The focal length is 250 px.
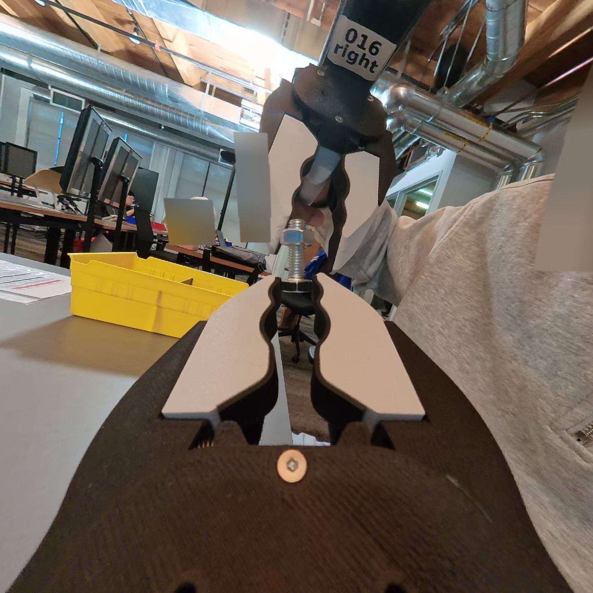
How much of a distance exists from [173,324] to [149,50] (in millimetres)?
5625

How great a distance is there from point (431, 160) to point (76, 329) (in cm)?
399.0

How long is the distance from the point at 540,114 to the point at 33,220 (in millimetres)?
4545

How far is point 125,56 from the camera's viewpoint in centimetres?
419.1

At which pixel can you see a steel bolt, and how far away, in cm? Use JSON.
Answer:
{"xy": [295, 261], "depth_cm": 12.9}

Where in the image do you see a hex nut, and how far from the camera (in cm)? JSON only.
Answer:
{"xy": [295, 238], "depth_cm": 12.7}

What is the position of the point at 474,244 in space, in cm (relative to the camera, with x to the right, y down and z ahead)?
(20.6, -6.0, 28.9)

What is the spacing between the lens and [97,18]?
11.553 ft

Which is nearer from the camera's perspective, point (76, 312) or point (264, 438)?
point (264, 438)

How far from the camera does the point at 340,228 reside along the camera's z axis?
0.150 meters

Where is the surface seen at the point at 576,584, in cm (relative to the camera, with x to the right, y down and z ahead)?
(15.9, 16.4, 14.2)

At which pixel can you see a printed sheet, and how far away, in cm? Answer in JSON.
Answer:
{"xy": [25, 282], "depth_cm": 50.3}

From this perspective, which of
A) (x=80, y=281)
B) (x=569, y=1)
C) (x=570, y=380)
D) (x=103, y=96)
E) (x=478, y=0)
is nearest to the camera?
(x=570, y=380)

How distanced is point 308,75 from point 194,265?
73.74 inches

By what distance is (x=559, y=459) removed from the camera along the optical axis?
6.57 inches

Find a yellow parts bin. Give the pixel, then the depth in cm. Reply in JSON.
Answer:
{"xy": [154, 295], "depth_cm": 42.3}

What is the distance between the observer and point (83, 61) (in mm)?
3795

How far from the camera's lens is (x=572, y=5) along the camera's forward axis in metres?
1.742

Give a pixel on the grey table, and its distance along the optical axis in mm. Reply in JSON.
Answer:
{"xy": [48, 401], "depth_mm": 241}

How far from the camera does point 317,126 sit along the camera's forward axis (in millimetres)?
168

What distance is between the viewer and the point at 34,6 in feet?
12.178

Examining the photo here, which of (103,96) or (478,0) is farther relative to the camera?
(103,96)
